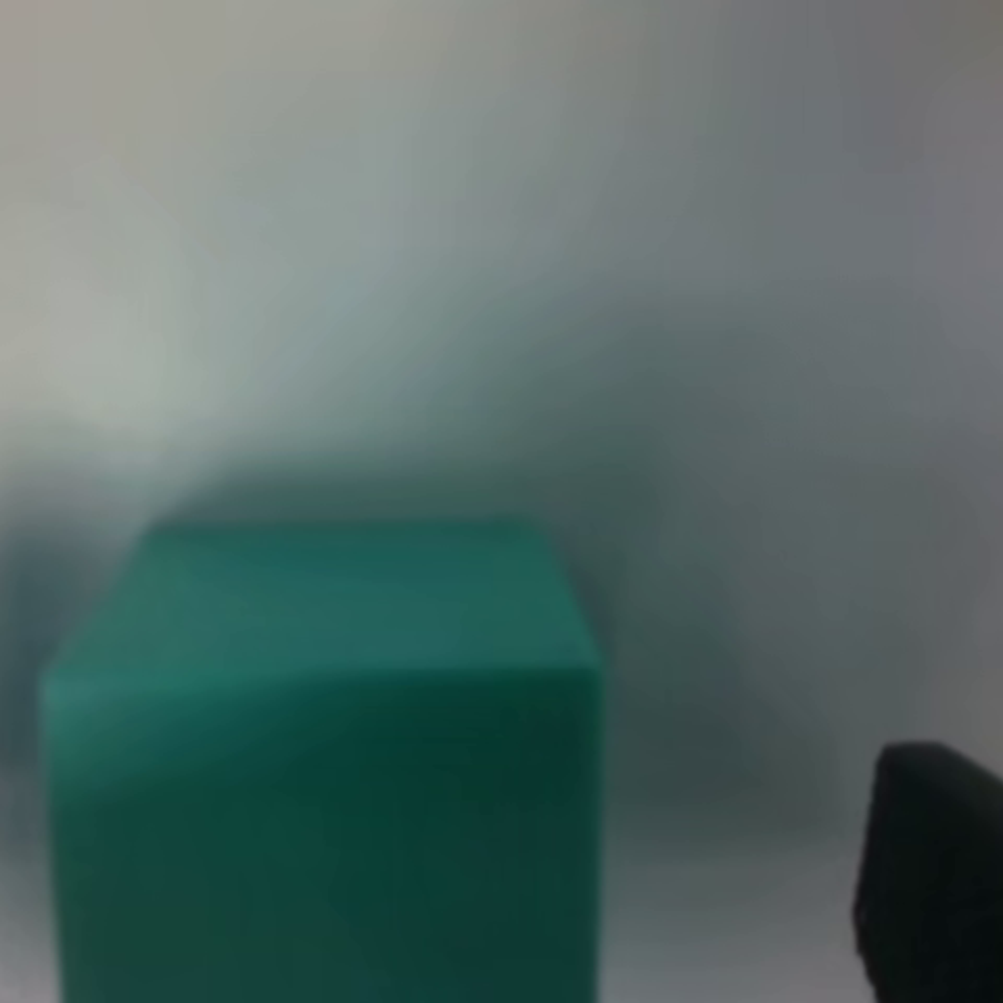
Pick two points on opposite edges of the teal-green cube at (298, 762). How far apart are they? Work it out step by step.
Actual size ≈ 4.3 cm
Opposite edges: (47, 762), (600, 762)
Apparent size = 600 - 47 = 553 px
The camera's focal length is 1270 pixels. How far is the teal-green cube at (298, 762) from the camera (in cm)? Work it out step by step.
Distance = focal length · actual size / apparent size = 1270 · 4.3 / 553 = 9.9 cm
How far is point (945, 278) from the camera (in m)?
0.133
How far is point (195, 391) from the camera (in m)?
0.134
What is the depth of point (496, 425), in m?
0.137
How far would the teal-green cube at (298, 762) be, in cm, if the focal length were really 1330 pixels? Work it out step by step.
Distance = focal length · actual size / apparent size = 1330 · 4.3 / 553 = 10.3 cm
